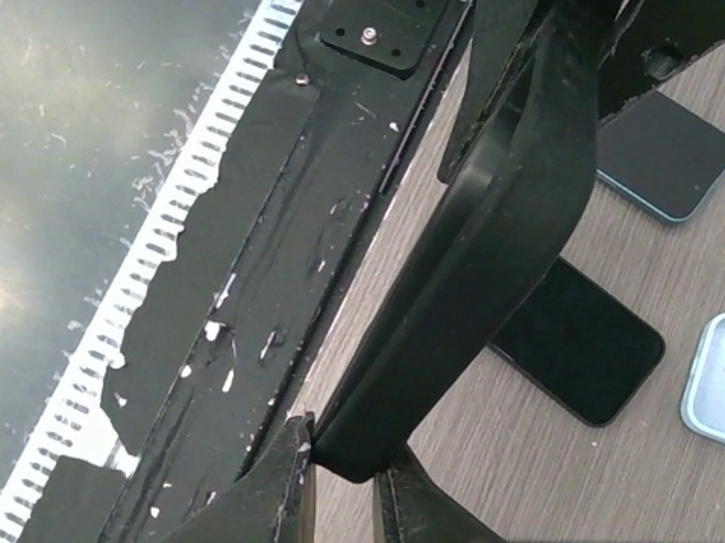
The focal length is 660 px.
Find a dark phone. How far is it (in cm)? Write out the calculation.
Pixel: (577, 342)
Edge pixels: (545, 389), (616, 301)
Apparent size = √((616 − 545)² + (389 − 301)²) = 113 px
True size ≈ 7.0 cm
Depth = focal length × true size / apparent size = 660 × 7.0 / 113 = 40.9 cm
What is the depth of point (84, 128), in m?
0.43
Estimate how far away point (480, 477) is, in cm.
38.7
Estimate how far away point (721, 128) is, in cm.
41.9
